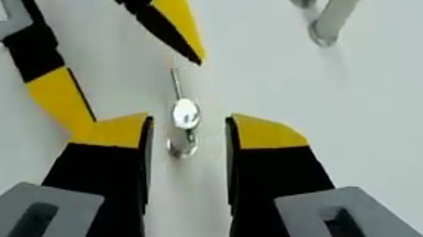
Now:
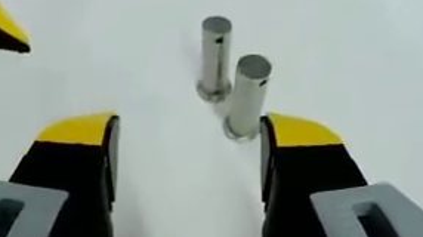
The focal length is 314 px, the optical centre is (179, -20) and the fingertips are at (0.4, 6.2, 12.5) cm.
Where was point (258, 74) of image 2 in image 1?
out of view
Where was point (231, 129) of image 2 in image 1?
[317, 33]
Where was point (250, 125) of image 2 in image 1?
[332, 31]
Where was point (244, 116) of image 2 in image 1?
[332, 21]
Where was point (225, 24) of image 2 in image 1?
out of view
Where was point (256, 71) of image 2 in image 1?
out of view
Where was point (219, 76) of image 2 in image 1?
out of view
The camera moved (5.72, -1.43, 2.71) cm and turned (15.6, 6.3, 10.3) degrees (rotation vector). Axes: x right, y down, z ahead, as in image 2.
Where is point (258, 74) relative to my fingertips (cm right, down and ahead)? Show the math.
In image 1: out of view, so can't triangulate
Depth by eye ≈ 15.8 cm
Right of the camera ≈ 4.2 cm
Down from the camera ≈ 5.0 cm
From the fingertips = (right, down, depth) − fingertips = (4.2, 5.0, 15.8) − (0.4, 6.2, 12.5) = (3.8, -1.2, 3.3) cm
Is that point where the fingertips would close? no
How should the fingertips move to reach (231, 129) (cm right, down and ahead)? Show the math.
In image 1: (317, 33)
Lens distortion: too large to triangulate
Depth by eye ≈ 19.0 cm
Right of the camera ≈ 3.4 cm
Down from the camera ≈ 9.9 cm
From the fingertips = (right, down, depth) − fingertips = (3.4, 9.9, 19.0) − (0.4, 6.2, 12.5) = (3.0, 3.7, 6.5) cm
Is that point where the fingertips would close? no
